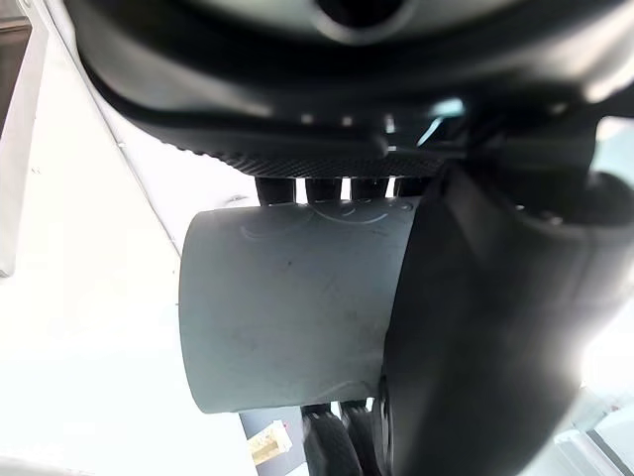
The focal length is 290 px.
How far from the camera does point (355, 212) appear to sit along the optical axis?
0.091 meters

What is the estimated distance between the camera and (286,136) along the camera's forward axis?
0.170 ft

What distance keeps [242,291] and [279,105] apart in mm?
50

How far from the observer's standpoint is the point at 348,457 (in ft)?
0.310

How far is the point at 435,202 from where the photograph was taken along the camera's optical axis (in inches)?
2.18

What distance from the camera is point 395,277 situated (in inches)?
3.12

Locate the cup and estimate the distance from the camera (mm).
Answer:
[287, 316], 78 mm

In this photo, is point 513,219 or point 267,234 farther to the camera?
point 267,234

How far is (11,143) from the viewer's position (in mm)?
213

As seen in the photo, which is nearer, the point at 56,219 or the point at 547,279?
the point at 547,279

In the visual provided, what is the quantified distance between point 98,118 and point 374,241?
586 mm

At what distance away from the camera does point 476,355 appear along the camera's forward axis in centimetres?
5.1

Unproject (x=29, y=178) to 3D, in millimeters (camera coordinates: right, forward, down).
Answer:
(-231, 223, -57)

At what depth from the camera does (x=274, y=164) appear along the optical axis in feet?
0.222

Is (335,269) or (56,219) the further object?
(56,219)

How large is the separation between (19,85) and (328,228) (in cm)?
33.9

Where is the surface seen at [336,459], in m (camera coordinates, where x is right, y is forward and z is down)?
(0.001, 0.094, 0.065)
